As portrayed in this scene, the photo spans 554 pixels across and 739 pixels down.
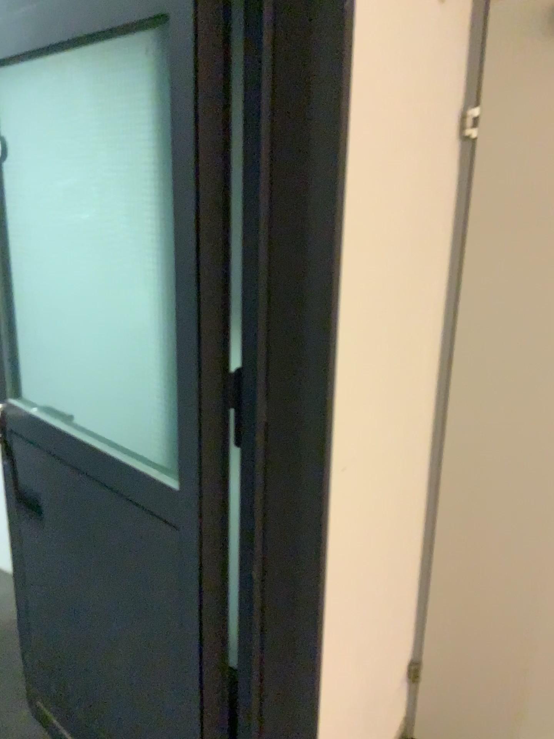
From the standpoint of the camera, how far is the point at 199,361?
1084mm

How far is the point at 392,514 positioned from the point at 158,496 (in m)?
0.61

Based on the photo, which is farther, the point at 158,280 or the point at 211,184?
the point at 158,280

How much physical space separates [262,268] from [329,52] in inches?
12.5

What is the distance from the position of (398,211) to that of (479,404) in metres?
0.60

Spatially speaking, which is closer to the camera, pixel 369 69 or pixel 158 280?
pixel 369 69

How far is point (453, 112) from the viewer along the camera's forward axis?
137 cm

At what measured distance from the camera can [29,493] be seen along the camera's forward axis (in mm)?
1661

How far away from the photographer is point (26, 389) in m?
1.56

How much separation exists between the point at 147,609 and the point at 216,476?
0.40 meters

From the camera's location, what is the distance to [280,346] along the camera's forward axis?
0.98m

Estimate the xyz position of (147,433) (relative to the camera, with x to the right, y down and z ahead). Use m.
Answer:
(-0.25, 0.14, 1.22)

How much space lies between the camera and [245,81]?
36.2 inches

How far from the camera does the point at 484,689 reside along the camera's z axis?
173 cm

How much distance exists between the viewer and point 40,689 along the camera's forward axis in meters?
1.85

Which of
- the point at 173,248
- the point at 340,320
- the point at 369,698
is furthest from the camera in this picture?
the point at 369,698

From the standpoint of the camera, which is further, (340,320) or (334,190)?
(340,320)

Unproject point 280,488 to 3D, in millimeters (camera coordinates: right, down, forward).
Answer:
(7, 213, 1048)

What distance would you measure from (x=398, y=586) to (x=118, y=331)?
3.32 feet

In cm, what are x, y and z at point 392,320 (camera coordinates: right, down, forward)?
(24, -8, 129)

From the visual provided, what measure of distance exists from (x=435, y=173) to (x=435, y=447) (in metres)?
0.71

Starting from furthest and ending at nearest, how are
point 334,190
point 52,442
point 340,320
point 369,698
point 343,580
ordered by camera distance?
point 369,698, point 52,442, point 343,580, point 340,320, point 334,190

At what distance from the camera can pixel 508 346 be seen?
4.92 feet
